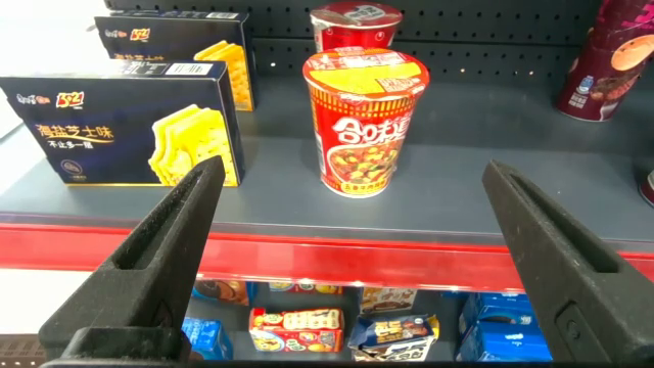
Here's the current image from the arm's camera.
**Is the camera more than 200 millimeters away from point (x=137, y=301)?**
no

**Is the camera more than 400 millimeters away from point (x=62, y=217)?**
no

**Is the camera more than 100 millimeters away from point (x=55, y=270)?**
yes

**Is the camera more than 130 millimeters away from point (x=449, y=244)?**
yes

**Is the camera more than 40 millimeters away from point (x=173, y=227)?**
yes

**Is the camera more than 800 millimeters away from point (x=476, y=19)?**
no

